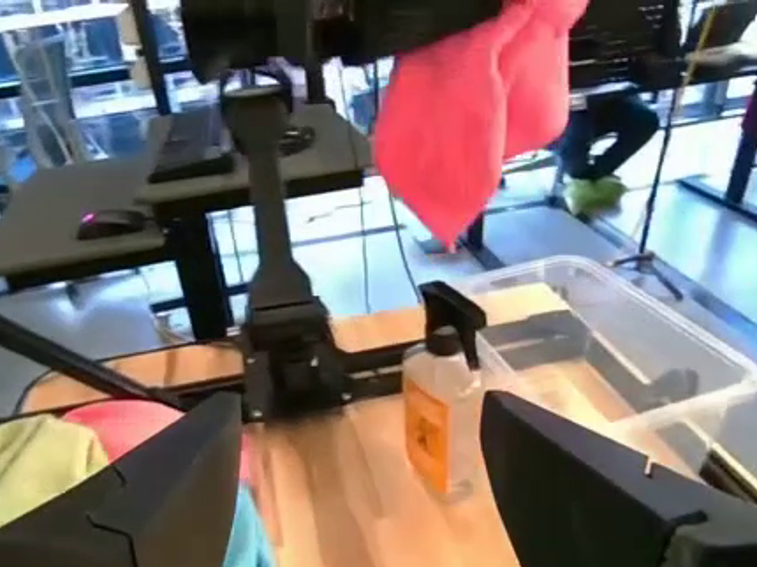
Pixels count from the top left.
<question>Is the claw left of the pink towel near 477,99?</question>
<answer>Yes</answer>
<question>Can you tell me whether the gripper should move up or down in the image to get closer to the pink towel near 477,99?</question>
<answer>Up</answer>
